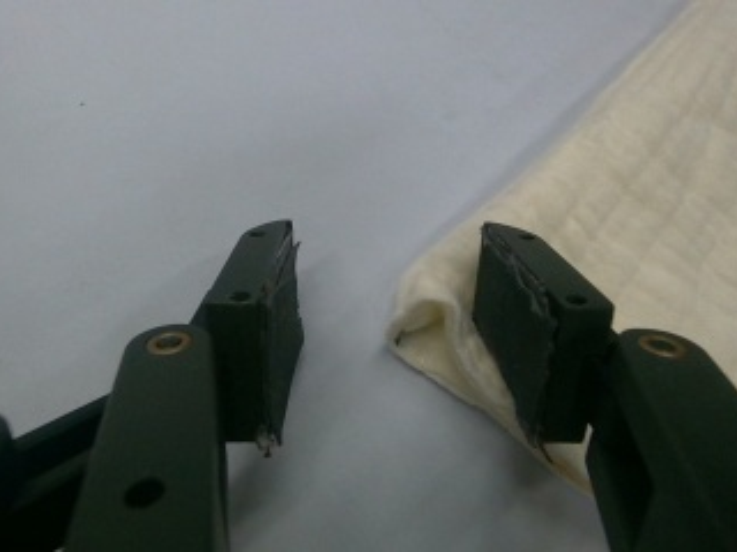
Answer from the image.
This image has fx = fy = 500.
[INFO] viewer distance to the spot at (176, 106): 133 mm
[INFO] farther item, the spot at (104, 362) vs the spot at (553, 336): the spot at (104, 362)
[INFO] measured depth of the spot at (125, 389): 61 mm
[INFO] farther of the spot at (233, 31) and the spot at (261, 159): the spot at (233, 31)
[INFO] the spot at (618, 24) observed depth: 167 mm
